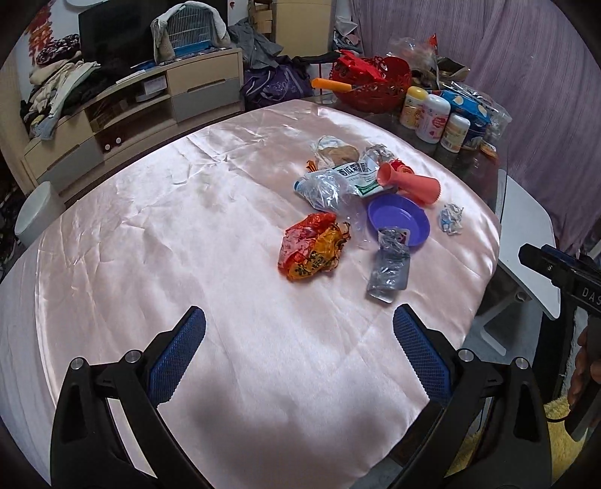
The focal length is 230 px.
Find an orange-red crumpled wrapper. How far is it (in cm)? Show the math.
Position in the image: (314, 250)
Endpoints: (296, 280), (327, 213)
Span in the image = √((327 - 296)² + (280 - 213)²) = 74 px
True span ≈ 6.6 cm
Distance = focal length · true span / span in the image = 230 · 6.6 / 74 = 20.5 cm
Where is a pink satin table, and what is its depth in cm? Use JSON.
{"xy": [188, 233], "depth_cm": 23.4}
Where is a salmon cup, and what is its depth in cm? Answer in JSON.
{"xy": [409, 184], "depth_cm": 25.6}
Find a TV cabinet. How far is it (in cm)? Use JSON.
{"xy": [132, 109], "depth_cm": 90.0}
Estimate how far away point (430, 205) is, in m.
0.28
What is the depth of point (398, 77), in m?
0.38
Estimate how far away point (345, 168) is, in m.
0.26
